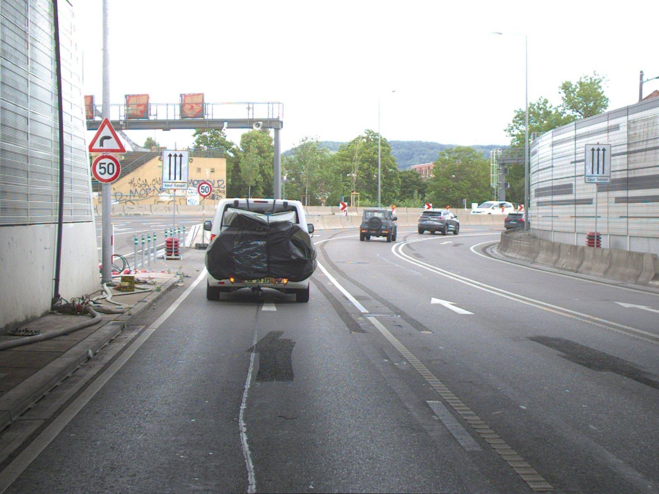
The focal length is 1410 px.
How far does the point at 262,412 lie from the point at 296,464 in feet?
7.46

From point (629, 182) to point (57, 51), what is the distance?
2827 cm

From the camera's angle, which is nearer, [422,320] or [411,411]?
[411,411]

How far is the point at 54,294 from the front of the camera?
2010 centimetres

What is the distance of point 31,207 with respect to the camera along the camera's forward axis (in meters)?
18.1

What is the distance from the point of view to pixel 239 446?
9.64m

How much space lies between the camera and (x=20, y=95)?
57.2 feet

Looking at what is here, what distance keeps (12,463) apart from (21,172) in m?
9.19

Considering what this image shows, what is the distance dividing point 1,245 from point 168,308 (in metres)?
6.59

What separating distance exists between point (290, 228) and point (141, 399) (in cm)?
1142

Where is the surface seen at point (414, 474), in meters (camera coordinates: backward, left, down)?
(-8.70, -0.52, 1.40)

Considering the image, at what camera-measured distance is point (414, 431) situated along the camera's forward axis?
1029 centimetres

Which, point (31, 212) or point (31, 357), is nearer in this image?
point (31, 357)

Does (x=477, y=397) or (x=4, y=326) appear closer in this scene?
(x=477, y=397)

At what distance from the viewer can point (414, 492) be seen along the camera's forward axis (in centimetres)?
800

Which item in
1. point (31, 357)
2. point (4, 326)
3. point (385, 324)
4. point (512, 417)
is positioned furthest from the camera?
point (385, 324)

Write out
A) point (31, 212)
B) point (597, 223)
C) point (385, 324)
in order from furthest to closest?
1. point (597, 223)
2. point (385, 324)
3. point (31, 212)

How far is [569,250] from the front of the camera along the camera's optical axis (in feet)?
157

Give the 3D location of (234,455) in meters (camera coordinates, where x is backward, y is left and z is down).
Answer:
(-9.16, 0.61, 1.35)

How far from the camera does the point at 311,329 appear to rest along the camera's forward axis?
62.8 ft

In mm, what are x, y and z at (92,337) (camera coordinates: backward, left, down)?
(-16897, 2832, 1073)

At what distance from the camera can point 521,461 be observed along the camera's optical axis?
902 centimetres

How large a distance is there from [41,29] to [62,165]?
8.13 feet
